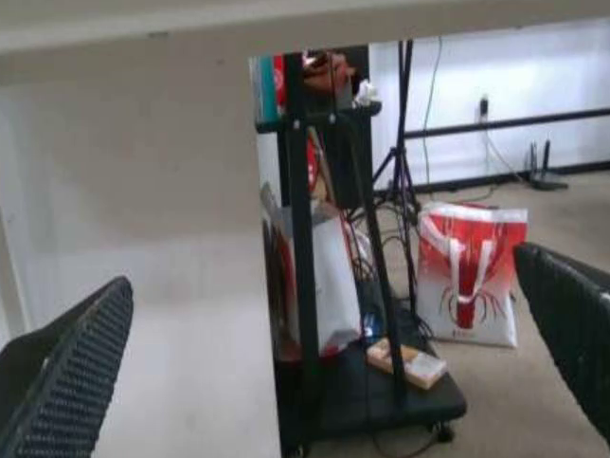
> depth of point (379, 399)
41.7in.
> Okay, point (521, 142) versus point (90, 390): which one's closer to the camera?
Point (90, 390).
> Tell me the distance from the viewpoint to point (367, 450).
41.0in.
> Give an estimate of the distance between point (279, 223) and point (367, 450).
17.7in.
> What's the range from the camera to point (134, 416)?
34.7in.
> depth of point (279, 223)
45.6in.
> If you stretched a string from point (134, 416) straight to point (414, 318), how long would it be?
33.5in.
